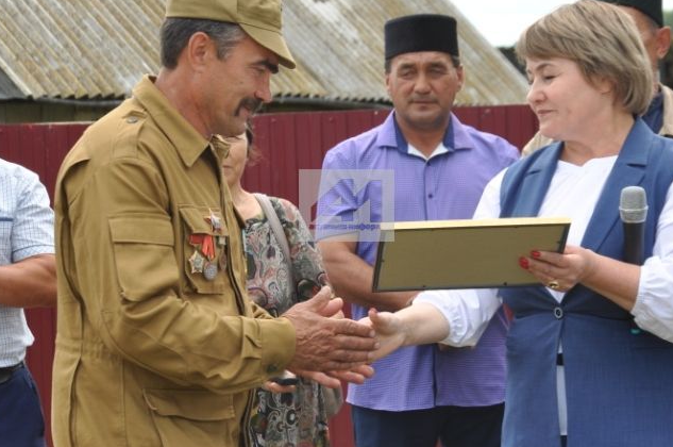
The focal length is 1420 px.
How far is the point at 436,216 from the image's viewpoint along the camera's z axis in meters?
5.27

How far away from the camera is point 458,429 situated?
510cm

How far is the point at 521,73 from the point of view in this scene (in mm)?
21874

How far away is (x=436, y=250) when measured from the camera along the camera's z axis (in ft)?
10.7

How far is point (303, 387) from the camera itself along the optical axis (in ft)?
14.9

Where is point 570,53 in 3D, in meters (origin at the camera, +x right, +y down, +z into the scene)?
(0.58, -0.42, 3.52)

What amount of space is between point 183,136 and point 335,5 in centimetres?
1543

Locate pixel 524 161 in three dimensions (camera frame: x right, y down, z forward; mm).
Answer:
(502, -166, 3784)

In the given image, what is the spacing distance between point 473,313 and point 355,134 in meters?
3.76

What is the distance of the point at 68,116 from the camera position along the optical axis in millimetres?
12514

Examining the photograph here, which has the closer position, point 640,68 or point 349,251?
point 640,68

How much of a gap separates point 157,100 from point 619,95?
45.3 inches

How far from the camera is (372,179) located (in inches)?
157

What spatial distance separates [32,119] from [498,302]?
865cm

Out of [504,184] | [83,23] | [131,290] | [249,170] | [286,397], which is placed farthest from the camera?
[83,23]

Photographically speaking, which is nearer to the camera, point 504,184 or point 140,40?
point 504,184

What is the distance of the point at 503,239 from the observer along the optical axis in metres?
3.24

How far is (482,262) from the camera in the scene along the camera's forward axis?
3.30 meters

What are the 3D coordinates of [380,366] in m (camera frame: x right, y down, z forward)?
(0.16, 0.51, 5.06)

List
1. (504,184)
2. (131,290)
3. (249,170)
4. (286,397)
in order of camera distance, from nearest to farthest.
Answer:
(131,290), (504,184), (286,397), (249,170)

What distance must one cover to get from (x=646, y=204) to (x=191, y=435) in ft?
3.96

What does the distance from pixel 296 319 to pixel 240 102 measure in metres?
0.55

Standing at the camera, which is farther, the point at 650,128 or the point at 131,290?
the point at 650,128
